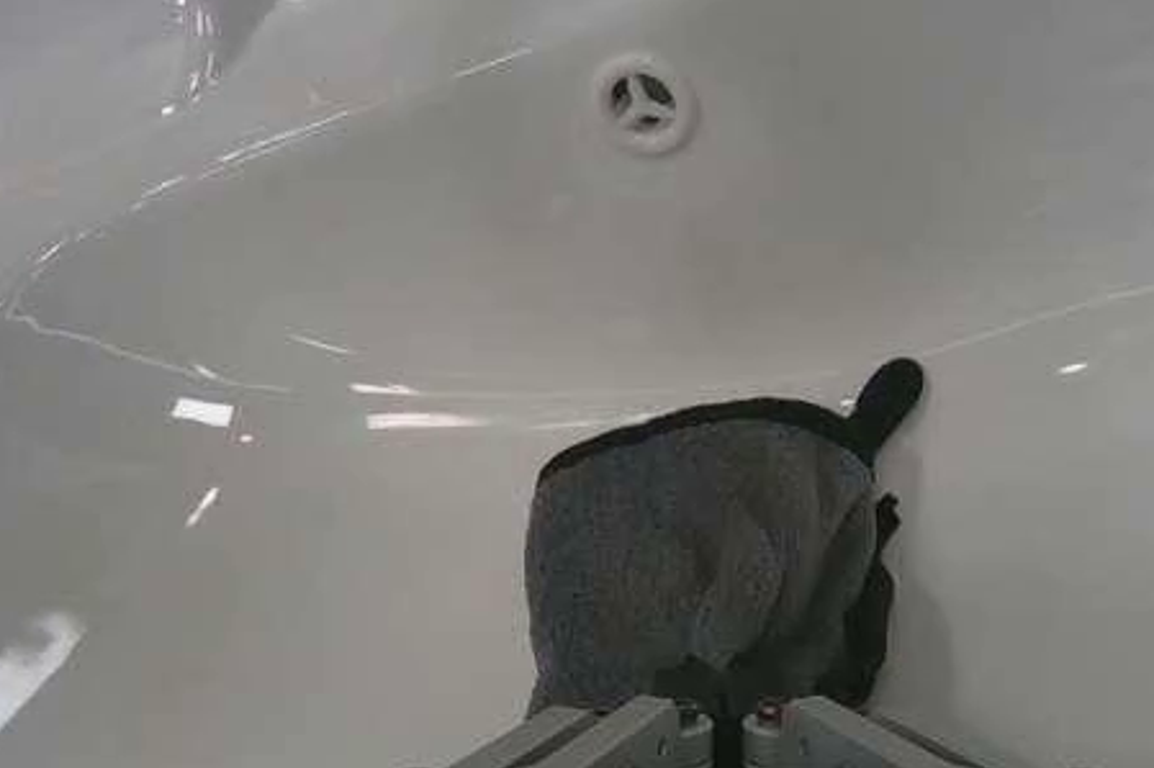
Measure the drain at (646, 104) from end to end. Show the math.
Actual span ≈ 2.7 cm
Opposite edges: (597, 104), (695, 104)
Span in the image = 695 − 597 = 98 px
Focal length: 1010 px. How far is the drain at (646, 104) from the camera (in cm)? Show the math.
Distance = focal length × actual span / span in the image = 1010 × 2.7 / 98 = 27.8 cm
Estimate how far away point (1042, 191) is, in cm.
25.1
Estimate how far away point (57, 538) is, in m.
0.34
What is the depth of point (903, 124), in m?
0.25
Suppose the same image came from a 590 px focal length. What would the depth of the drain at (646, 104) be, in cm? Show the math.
Distance = focal length × actual span / span in the image = 590 × 2.7 / 98 = 16.3 cm
